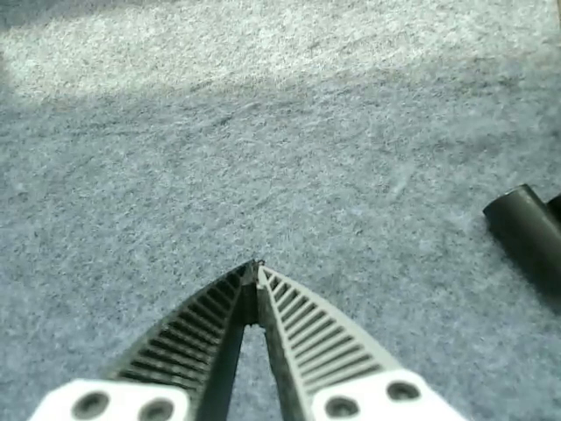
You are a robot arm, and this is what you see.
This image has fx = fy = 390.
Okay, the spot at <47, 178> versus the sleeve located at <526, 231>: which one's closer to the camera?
The sleeve located at <526, 231>
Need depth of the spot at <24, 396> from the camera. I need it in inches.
6.7 in
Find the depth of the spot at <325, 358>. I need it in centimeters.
8.8 cm
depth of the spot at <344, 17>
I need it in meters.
0.203 m
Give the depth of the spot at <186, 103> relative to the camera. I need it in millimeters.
206 mm
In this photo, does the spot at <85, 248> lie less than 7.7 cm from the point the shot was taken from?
No
